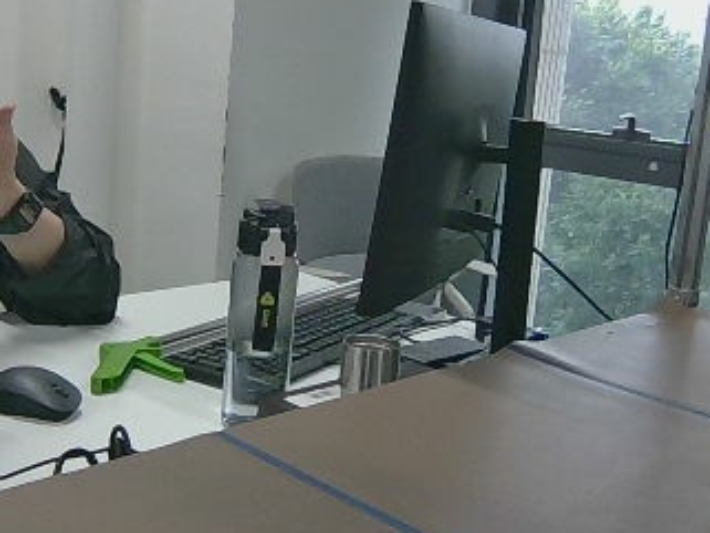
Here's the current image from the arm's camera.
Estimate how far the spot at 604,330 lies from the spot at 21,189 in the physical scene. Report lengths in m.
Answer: Around 0.706 meters.
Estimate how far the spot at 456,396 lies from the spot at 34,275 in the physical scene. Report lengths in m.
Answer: Around 0.639 meters.
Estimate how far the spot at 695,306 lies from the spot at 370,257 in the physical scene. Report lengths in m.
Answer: Around 0.543 meters.
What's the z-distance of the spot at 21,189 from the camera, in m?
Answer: Around 1.198 meters.
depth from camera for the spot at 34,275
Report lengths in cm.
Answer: Around 130.6 centimeters.
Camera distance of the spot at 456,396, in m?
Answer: Around 0.923 meters.
